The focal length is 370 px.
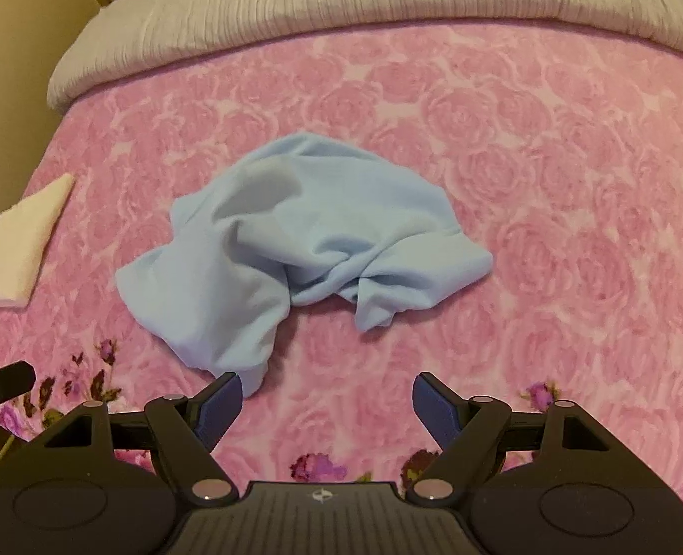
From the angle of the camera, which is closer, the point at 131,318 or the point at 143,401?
the point at 143,401

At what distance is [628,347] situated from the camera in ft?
1.175

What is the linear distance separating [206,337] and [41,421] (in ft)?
1.428

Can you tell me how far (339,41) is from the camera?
2.247 feet

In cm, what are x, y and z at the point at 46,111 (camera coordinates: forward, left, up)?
(126.6, 142.7, 84.4)

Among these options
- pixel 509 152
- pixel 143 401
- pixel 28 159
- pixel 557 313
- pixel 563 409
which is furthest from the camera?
pixel 28 159

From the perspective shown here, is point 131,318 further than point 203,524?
Yes

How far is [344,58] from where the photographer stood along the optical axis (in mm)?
655

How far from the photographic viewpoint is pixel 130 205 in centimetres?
62.5

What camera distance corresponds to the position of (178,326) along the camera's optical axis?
0.381 metres

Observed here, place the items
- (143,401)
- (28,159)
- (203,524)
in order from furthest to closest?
(28,159)
(143,401)
(203,524)

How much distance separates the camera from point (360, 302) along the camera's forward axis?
15.58 inches

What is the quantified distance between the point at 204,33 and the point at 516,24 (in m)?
0.718

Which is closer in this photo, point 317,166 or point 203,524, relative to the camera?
point 203,524

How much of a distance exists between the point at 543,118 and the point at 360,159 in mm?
329

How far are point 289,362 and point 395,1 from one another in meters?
0.730

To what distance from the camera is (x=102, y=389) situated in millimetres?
468

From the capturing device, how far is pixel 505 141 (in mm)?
516

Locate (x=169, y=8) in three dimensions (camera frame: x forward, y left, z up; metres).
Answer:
(0.730, 0.448, 0.735)

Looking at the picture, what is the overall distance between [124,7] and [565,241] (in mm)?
1347

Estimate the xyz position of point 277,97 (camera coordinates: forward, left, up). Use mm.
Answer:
(648, 119, 346)

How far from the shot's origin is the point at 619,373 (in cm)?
34.9

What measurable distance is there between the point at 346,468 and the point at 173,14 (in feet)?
3.487
